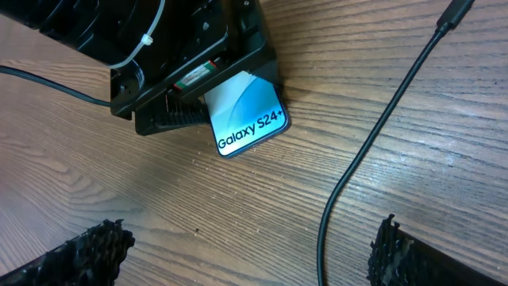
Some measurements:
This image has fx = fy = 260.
1. Is the phone inside 8cm of the manipulator's finger tips?
No
